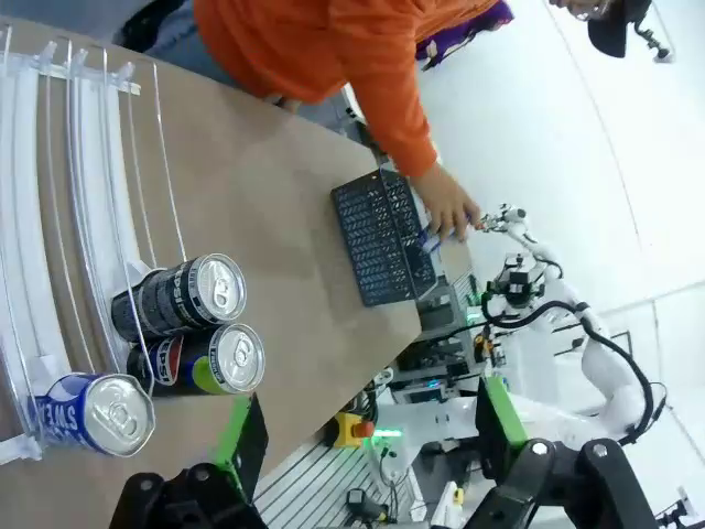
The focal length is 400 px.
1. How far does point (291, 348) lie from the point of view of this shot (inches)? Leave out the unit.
23.9
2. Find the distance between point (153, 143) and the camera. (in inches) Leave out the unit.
17.1
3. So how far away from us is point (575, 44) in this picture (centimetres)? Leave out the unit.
321.0
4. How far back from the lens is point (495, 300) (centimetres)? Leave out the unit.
105.1
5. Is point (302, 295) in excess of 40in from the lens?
No
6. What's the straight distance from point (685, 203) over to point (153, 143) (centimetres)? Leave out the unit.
455.4
